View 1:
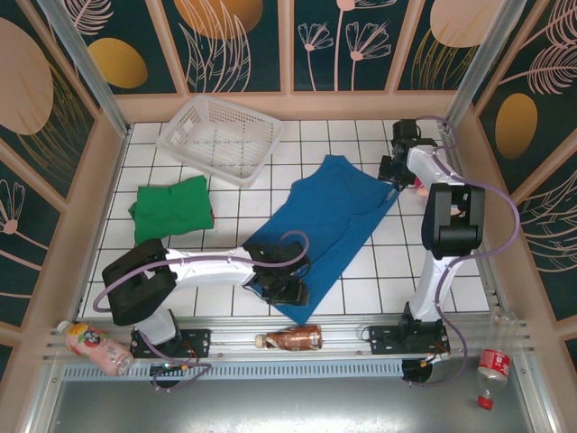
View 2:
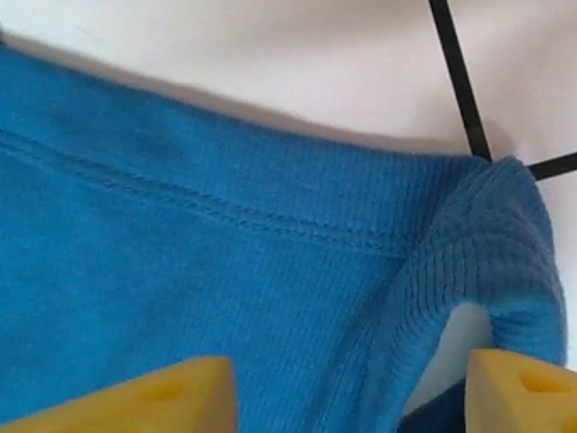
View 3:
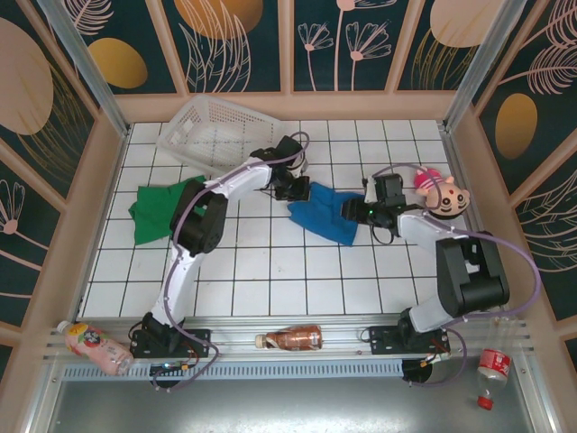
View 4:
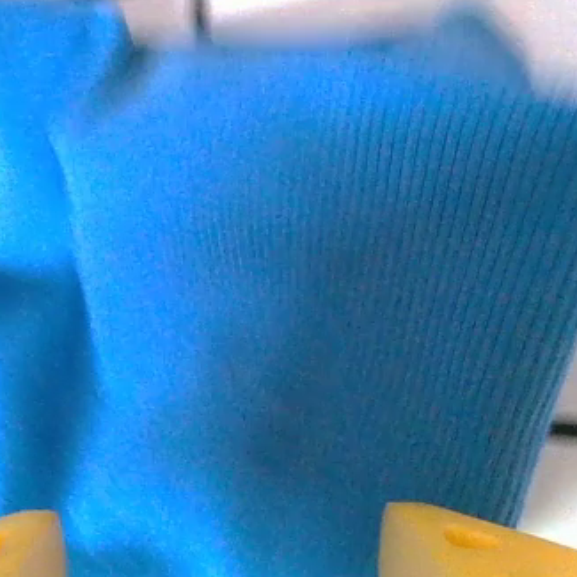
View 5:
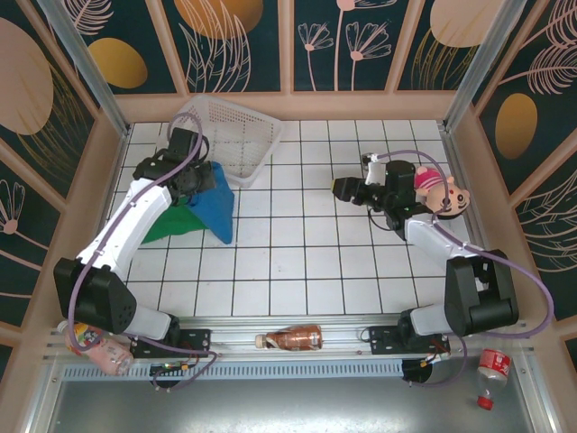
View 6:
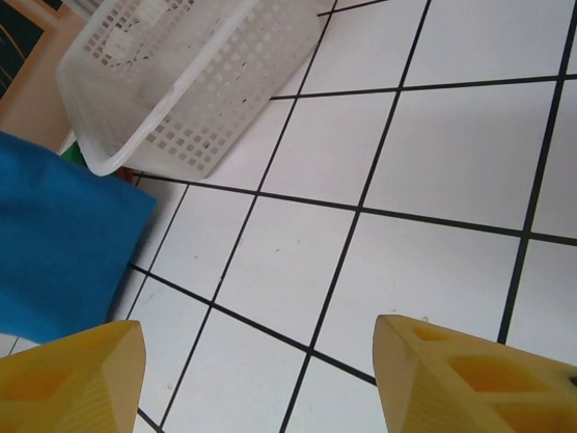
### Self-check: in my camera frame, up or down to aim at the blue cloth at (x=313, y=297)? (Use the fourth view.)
Up.

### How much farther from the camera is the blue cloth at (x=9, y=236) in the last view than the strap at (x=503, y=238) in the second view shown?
0.201 m.

